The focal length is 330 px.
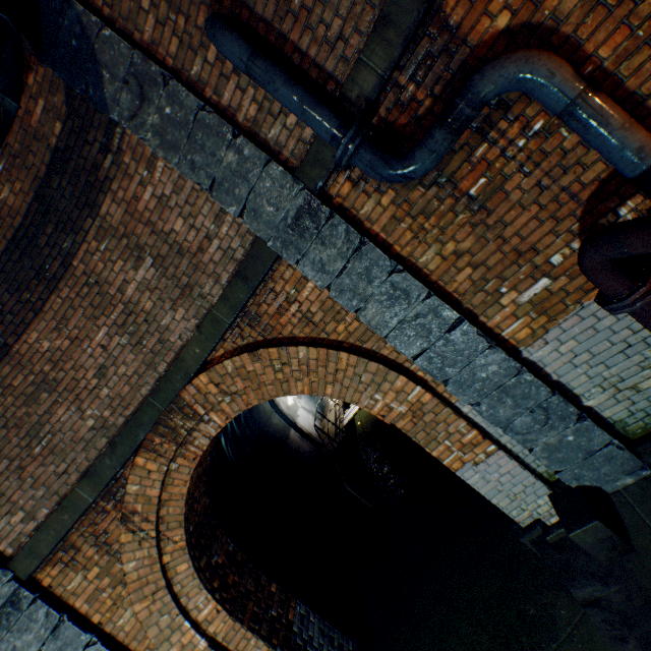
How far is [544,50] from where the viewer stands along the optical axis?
2.17m

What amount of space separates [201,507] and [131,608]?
125 cm

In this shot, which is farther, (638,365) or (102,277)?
(102,277)

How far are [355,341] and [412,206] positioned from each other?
1.50 m

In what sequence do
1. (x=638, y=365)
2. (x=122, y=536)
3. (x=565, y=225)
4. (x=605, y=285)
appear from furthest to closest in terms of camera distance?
(x=122, y=536)
(x=638, y=365)
(x=565, y=225)
(x=605, y=285)

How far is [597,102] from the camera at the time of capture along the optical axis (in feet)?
6.43

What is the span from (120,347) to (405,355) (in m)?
3.42

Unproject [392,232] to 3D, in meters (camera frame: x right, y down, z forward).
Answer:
(0.64, -0.89, 3.11)

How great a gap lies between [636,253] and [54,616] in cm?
636

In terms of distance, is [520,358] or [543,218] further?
[520,358]

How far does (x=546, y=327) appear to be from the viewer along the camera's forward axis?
3061 millimetres

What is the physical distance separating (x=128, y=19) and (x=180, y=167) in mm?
1337

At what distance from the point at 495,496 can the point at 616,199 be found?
3355 millimetres

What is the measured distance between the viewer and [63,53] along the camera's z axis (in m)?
3.10

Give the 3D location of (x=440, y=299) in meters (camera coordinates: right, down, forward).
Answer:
(1.09, -0.24, 3.07)

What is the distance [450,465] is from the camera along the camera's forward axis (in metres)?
3.91

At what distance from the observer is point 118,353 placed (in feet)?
13.2

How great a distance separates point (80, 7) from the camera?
2906 mm

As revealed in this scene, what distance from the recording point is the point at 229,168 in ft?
10.2

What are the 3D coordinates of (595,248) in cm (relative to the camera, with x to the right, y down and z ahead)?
(177, -50, 213)

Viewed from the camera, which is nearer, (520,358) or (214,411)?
(520,358)

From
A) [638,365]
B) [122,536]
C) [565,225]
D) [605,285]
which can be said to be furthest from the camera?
[122,536]

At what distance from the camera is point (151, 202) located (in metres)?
3.62
